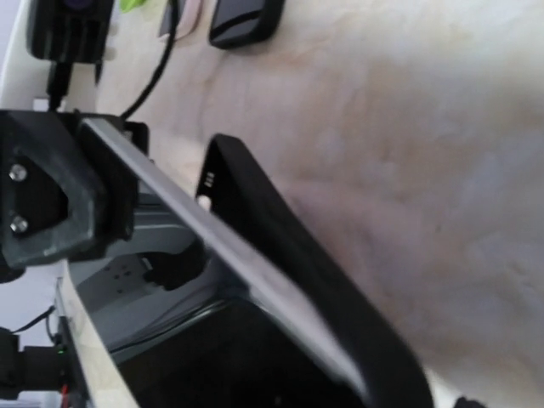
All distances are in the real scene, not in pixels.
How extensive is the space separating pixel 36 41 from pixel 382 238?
0.17 metres

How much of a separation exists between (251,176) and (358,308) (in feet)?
0.23

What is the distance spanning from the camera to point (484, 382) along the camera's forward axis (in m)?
0.12

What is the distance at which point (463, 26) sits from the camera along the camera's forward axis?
142 millimetres

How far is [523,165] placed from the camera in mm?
119

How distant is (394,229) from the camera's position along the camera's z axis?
0.16 m

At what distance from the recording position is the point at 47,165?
14.2 cm

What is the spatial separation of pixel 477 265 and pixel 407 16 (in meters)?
0.10

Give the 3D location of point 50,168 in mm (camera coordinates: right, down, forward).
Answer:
(-76, -12, 141)

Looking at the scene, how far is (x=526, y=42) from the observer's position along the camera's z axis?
122 mm

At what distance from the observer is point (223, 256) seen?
3.27 inches

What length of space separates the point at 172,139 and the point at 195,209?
0.871 feet

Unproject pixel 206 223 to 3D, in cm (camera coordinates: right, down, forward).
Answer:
(-1.3, 0.4, 9.1)

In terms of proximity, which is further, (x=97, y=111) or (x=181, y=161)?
(x=97, y=111)

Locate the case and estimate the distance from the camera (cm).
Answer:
(289, 238), 9.5 cm

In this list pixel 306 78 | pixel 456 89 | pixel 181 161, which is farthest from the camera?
pixel 181 161

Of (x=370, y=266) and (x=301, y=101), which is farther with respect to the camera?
(x=301, y=101)

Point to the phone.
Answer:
[212,241]

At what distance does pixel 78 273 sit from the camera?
155 mm
